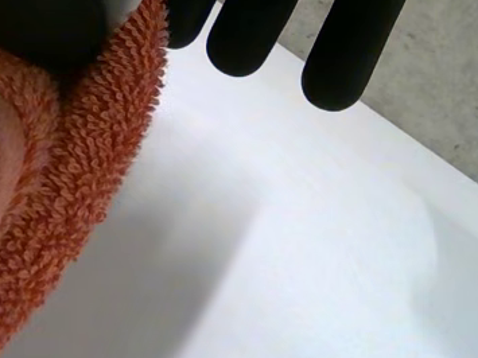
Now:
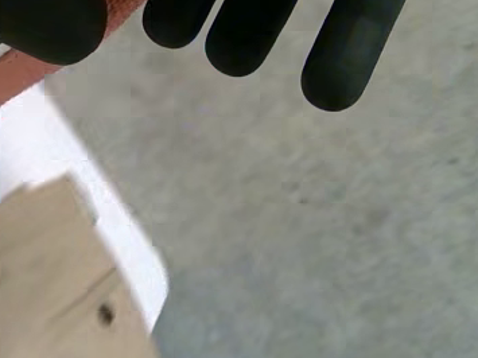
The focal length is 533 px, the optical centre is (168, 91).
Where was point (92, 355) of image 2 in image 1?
out of view
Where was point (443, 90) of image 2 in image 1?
out of view
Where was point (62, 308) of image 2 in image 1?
out of view
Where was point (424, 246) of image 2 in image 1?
out of view
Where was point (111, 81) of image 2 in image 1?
out of view
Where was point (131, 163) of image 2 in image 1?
out of view
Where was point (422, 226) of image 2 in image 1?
out of view
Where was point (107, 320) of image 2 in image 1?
out of view
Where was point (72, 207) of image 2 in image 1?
out of view
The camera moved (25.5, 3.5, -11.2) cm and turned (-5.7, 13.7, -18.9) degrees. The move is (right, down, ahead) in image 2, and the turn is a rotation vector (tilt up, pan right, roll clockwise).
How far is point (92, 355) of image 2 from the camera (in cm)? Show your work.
Same point in image 1: out of view, so can't triangulate
Depth ≈ 38.4 cm
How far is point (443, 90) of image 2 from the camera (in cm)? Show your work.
Same point in image 1: out of view, so can't triangulate
Depth ≈ 59.8 cm
